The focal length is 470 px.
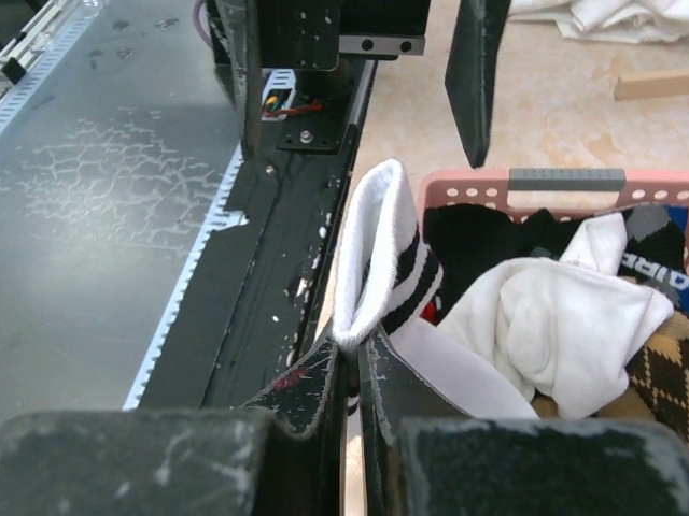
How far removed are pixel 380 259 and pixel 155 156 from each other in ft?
1.585

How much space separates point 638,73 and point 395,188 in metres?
0.446

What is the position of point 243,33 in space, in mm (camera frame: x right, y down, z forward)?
(-38, -86, 179)

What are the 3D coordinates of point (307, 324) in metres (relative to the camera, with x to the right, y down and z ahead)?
(-0.031, 0.056, 0.395)

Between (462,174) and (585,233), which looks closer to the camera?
(585,233)

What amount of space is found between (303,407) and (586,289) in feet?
0.684

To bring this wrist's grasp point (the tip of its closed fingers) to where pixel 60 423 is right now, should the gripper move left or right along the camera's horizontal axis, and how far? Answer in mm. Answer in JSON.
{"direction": "left", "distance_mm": 24}

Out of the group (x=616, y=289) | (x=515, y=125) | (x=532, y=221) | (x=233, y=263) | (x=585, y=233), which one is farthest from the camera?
(x=515, y=125)

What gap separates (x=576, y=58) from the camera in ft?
1.677

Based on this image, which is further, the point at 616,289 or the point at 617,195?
the point at 617,195

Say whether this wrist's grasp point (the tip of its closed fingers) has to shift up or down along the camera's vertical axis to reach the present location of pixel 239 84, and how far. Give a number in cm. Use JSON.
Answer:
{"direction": "up", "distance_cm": 8.8}

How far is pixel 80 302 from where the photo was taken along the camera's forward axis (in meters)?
0.447

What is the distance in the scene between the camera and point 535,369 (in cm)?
26.0

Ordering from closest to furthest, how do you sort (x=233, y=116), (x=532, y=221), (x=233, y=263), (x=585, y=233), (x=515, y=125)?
(x=585, y=233) → (x=532, y=221) → (x=233, y=263) → (x=515, y=125) → (x=233, y=116)

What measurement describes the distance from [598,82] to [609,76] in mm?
16

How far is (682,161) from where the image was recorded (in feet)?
1.351

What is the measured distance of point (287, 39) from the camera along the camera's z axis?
229 millimetres

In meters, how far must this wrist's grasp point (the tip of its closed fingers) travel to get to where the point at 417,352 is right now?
0.129

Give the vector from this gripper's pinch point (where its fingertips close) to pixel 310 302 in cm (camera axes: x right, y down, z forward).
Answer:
(-3.3, 1.7, 25.8)

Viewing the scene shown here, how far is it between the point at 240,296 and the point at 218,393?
0.087m

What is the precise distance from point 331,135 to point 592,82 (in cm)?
28.8

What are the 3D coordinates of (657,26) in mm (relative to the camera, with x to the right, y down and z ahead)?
(337, -250, 480)

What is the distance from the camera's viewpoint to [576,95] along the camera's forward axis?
1.578ft

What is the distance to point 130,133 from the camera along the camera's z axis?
0.571 metres

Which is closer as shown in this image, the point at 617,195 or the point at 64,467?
the point at 64,467

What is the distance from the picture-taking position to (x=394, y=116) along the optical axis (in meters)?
0.514

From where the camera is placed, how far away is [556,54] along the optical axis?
20.50 inches
